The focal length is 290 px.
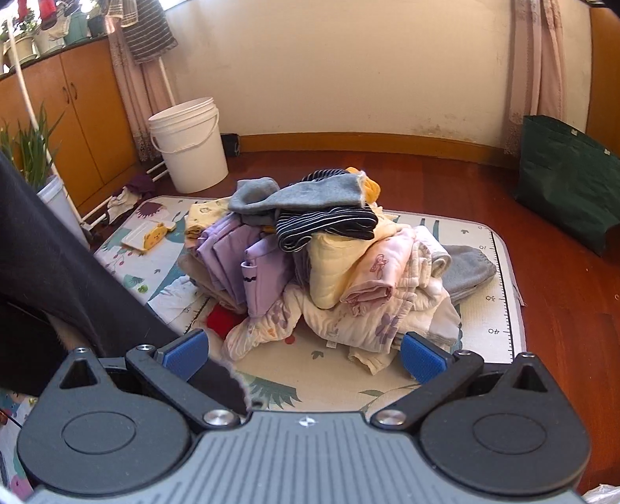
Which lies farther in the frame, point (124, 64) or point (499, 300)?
point (124, 64)

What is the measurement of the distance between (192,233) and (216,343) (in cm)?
25.7

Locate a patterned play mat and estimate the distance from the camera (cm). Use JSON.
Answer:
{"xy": [309, 375], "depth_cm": 54.8}

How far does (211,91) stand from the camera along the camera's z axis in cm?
141.4

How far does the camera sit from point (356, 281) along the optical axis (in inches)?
20.63

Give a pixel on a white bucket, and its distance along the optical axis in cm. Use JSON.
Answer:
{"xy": [190, 146], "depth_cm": 115.3}

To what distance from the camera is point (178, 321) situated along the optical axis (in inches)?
27.15

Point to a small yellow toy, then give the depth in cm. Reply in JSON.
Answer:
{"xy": [151, 237], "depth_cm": 95.0}

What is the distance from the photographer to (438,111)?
1.147 metres

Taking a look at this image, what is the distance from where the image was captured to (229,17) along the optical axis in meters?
1.098

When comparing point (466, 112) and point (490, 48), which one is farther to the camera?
point (466, 112)

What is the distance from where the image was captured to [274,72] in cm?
126.7

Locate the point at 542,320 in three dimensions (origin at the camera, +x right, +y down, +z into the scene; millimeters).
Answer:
(583, 163, 547)

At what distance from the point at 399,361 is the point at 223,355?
375mm

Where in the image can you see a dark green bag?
[569, 190]

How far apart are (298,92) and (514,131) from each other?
1.040 meters

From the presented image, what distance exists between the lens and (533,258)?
70.6 cm

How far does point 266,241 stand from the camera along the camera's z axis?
53.9 cm

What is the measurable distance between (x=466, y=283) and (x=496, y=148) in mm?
942

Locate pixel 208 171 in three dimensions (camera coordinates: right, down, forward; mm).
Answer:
(-470, -378, 1272)
